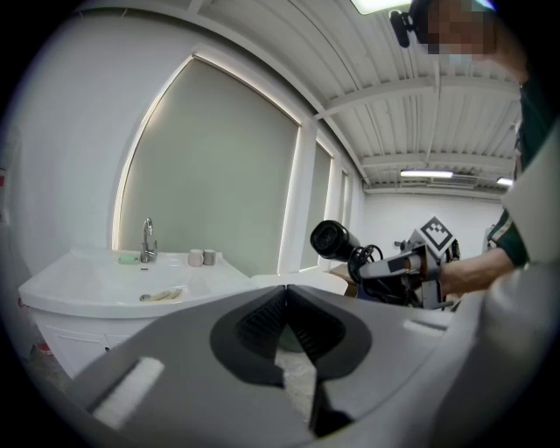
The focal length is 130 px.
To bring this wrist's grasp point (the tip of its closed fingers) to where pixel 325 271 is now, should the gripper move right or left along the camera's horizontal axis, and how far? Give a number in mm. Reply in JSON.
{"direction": "right", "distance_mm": 747}

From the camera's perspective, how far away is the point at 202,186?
2.981 feet

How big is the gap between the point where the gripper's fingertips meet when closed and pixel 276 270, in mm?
1545

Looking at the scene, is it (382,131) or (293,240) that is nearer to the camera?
(293,240)

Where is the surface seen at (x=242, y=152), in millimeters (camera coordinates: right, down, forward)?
(-349, -651, 1113)

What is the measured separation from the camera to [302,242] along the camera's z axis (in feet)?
5.13

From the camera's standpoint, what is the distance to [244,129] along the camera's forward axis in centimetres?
108.7

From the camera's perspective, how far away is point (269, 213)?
4.595ft

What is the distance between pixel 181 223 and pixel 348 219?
113.72 inches

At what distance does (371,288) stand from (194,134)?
1298 mm

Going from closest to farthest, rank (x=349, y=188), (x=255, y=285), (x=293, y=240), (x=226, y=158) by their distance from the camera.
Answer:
(x=255, y=285)
(x=226, y=158)
(x=293, y=240)
(x=349, y=188)

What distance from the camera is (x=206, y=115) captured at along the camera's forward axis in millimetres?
821

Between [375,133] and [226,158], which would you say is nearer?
[226,158]

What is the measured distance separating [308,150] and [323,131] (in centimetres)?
59.5

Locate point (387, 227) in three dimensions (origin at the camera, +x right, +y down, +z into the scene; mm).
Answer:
(3056, 145, 3187)

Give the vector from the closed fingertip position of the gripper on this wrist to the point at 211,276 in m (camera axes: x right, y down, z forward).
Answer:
(-0.380, 0.237, 0.523)

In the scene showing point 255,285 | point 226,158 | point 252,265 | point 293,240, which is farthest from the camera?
point 293,240

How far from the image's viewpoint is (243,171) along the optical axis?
1.14 m

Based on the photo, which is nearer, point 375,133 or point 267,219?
point 267,219

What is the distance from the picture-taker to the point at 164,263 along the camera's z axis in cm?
58.8

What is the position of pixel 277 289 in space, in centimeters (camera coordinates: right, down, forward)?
(-0.2, 5.2, 9.7)

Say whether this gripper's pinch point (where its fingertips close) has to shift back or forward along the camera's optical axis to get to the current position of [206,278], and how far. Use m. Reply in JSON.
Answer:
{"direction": "forward", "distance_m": 0.501}

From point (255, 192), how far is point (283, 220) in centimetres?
49.1

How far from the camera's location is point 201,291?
0.54 m

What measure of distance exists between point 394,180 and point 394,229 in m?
1.46

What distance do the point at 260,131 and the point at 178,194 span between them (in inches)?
39.54

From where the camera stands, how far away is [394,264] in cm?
16.5
